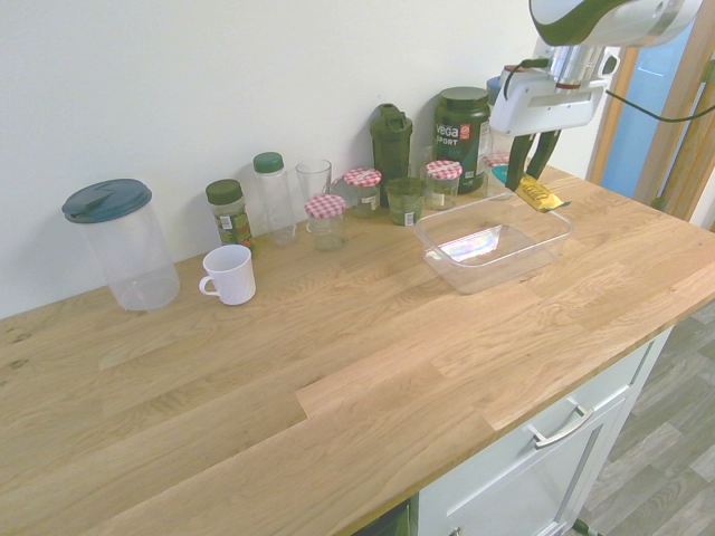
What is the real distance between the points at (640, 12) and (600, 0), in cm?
7.0
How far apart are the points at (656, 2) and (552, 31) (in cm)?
9.8
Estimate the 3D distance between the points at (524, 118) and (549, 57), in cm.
7.9
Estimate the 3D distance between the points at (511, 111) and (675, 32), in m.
0.181
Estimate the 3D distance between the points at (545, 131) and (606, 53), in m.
0.125
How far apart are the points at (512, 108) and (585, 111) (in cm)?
16.3
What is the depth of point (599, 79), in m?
0.614
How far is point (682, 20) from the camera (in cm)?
45.9
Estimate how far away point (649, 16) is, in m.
0.446
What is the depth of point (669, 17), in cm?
45.2
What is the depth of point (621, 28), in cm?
45.3
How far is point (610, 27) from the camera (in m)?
0.448
